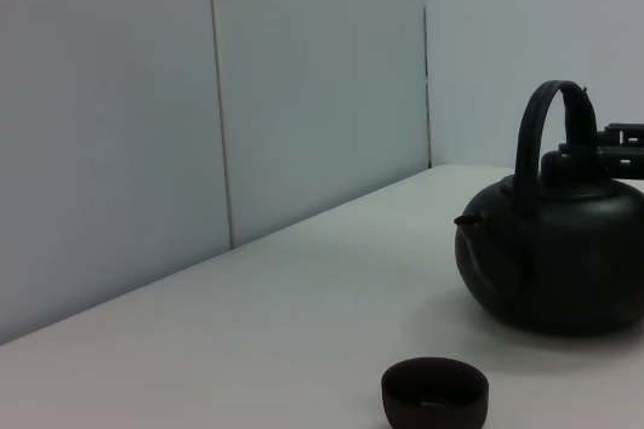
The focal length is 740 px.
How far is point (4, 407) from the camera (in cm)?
42.7
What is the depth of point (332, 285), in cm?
57.8
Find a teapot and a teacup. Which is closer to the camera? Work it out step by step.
Teapot: pixel (563, 253), depth ≈ 43.3 cm
Teacup: pixel (434, 394), depth ≈ 38.5 cm
Compare the depths: 38.5 < 43.3
Answer: teacup
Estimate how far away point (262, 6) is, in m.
0.706
